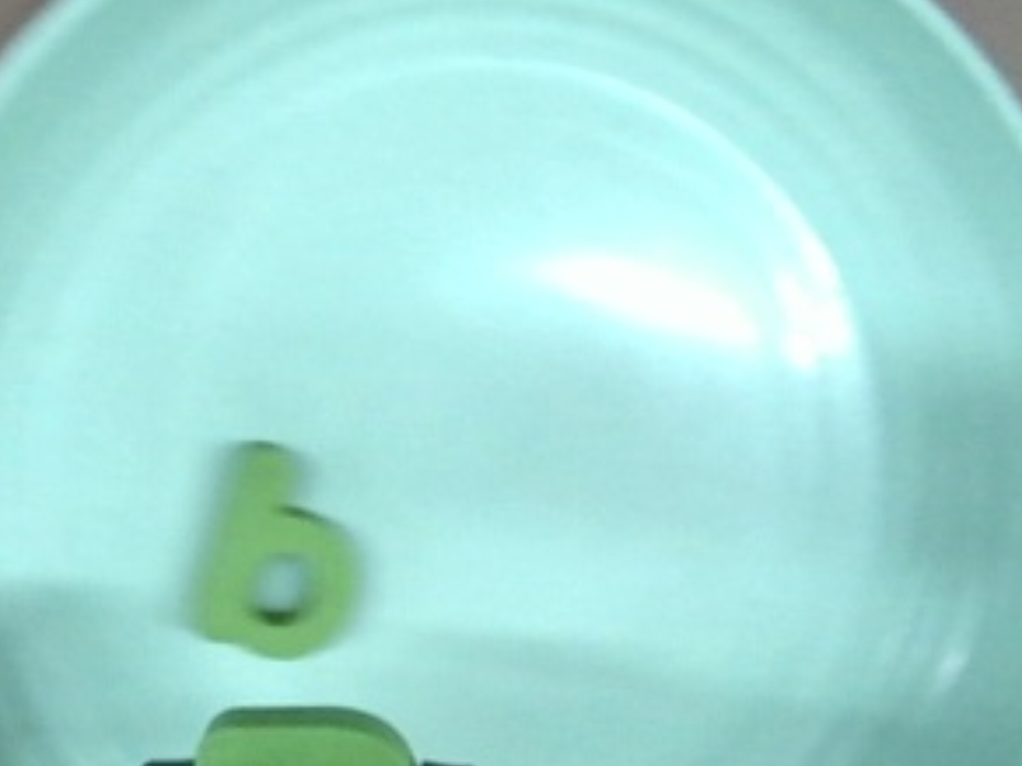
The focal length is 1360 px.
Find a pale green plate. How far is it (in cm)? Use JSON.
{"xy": [526, 180], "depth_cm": 22.1}
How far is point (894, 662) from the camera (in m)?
0.231
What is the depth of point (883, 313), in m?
0.226
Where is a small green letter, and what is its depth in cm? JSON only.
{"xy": [278, 585], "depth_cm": 22.1}
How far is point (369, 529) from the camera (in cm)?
22.4
